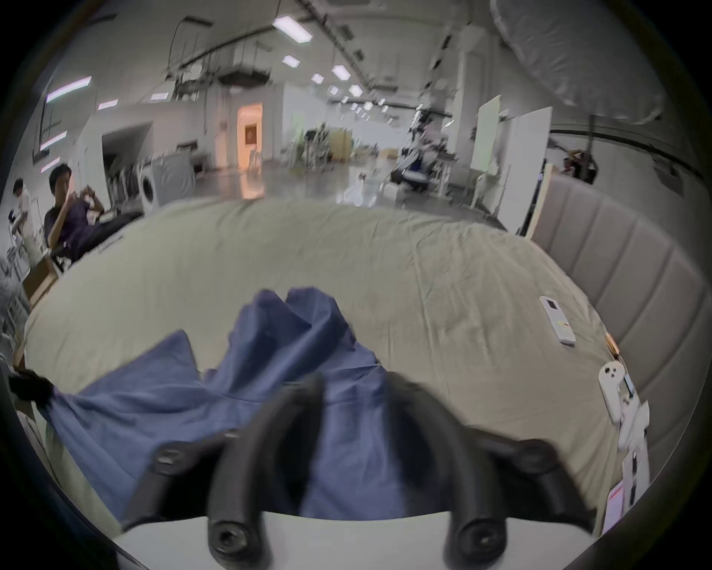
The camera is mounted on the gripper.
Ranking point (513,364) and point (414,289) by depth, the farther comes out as point (414,289).
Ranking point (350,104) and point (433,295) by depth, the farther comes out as point (350,104).
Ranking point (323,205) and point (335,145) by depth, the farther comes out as point (335,145).
